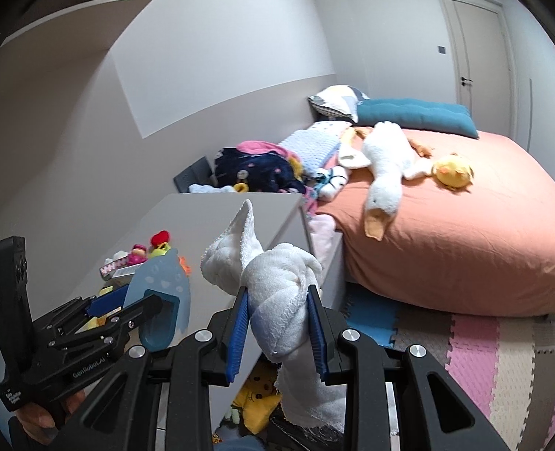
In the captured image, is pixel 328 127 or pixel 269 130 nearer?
pixel 269 130

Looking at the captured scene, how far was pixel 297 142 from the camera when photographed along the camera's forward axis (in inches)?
43.31

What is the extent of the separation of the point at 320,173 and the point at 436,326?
2.914ft

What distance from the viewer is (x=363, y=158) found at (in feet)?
3.294

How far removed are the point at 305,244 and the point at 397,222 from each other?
43.9cm

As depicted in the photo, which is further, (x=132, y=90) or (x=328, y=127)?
(x=328, y=127)

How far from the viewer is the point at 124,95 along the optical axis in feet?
1.627

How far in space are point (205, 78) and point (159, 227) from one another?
670 millimetres

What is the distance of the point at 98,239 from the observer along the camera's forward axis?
505mm

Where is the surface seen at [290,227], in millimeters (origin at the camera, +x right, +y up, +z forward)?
(26, -5, 440)

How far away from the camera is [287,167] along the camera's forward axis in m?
0.727

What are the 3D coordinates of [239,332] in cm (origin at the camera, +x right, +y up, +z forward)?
(-1.6, -4.4, 8.5)

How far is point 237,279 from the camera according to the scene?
0.144m

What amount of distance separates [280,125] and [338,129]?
416 mm

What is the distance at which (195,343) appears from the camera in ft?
0.228

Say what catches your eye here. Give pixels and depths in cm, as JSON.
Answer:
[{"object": "goose plush", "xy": [386, 166], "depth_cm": 86.6}, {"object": "orange sheet", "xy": [460, 254], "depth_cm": 61.6}, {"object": "crumpled white cloth", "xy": [276, 268], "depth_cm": 11.8}]

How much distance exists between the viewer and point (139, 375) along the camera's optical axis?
49 millimetres

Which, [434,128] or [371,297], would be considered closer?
[371,297]
